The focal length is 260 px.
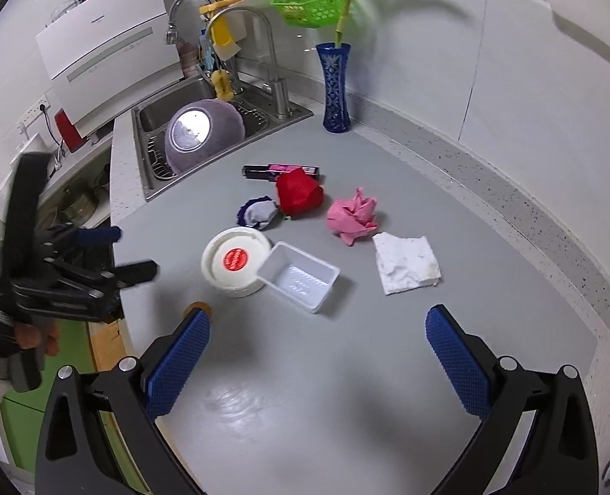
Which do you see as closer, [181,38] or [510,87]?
[510,87]

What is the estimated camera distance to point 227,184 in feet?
1.385

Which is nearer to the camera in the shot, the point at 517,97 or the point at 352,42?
the point at 517,97

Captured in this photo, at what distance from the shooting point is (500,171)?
29.1cm

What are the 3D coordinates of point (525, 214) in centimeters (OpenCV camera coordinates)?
(32.2, -4.5, 27.6)

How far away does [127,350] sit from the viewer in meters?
1.097

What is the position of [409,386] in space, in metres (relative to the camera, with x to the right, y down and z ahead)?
(0.106, 0.145, 0.224)

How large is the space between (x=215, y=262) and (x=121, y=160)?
0.517m

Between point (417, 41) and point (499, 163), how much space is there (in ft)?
0.735

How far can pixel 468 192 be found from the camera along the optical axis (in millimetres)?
354

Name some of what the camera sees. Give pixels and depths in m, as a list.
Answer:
- lid (236, 261): 0.324 m

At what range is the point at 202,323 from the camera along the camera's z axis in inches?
4.06

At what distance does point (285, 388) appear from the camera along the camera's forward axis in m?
0.240

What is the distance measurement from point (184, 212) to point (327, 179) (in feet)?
0.789

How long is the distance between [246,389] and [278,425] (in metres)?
0.052

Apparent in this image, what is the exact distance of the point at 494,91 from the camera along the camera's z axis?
0.227 metres

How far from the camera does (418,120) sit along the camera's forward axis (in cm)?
37.5
